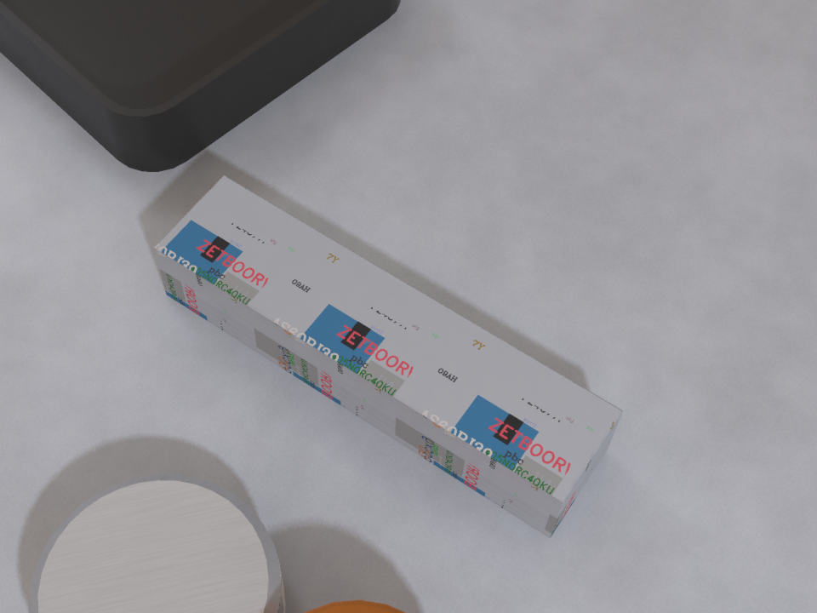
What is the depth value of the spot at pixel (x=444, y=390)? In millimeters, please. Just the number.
449
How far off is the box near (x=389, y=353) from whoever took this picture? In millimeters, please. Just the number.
456
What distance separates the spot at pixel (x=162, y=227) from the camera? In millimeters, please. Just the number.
528
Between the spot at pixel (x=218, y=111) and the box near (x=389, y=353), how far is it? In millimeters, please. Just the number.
155
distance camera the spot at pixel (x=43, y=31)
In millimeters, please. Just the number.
581
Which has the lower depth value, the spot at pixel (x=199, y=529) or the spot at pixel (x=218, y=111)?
spot at pixel (x=199, y=529)
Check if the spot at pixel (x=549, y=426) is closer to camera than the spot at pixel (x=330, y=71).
Yes.
